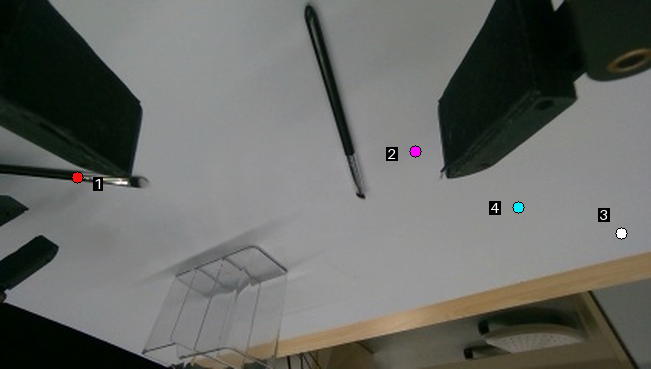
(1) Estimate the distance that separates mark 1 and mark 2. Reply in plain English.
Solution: Straight line: 275 millimeters.
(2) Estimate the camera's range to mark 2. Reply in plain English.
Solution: I'd say 246 millimeters.
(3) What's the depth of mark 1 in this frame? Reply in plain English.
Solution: Looks like 275 millimeters.
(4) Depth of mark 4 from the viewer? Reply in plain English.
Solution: Depth: 280 millimeters.
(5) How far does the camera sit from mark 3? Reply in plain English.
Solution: Roughly 295 millimeters.
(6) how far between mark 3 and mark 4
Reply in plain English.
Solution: Estimated: 105 millimeters.
